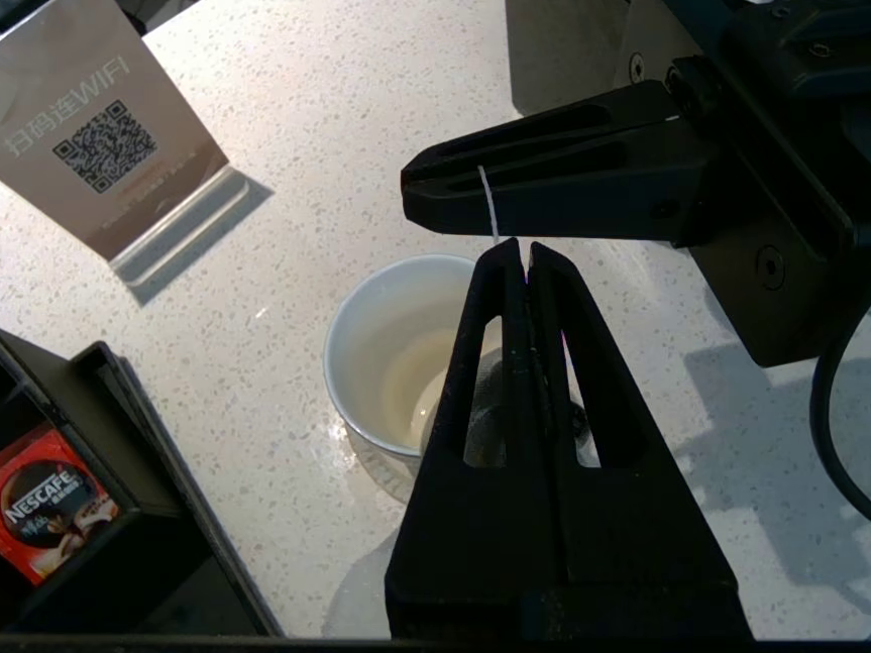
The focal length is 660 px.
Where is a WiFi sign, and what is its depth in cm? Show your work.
Pixel: (85, 150)
Edge pixels: (13, 190), (170, 78)
Apparent size = √((170 − 13)² + (190 − 78)²) = 193 px
Physical size ≈ 9.8 cm
Depth = focal length × physical size / apparent size = 660 × 9.8 / 193 = 33.5 cm
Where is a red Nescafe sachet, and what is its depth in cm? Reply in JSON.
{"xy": [37, 508], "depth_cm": 31.3}
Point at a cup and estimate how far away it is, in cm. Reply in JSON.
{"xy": [386, 370], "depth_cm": 32.2}
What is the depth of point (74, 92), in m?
0.326
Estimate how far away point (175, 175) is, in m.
0.405
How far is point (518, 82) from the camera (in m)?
0.406
